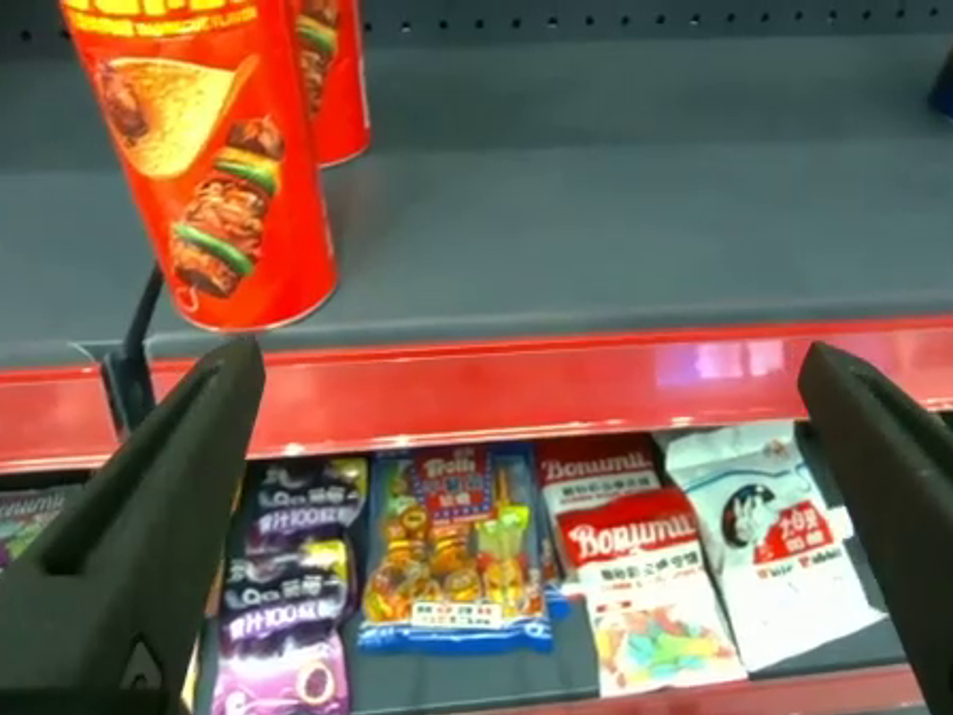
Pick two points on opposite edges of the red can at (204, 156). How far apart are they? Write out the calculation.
Physical span ≈ 6.0 cm
Endpoints: (125, 172), (311, 137)
Span in the image = √((311 − 125)² + (172 − 137)²) = 189 px
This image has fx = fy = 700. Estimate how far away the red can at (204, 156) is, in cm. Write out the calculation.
Distance from the camera = focal length × physical span / span in the image = 700 × 6.0 / 189 = 22.2 cm
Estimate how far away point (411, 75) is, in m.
0.429
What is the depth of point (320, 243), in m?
0.259
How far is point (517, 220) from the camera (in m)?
0.316
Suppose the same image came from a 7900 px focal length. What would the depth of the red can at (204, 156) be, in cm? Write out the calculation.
Distance from the camera = focal length × physical span / span in the image = 7900 × 6.0 / 189 = 250.8 cm
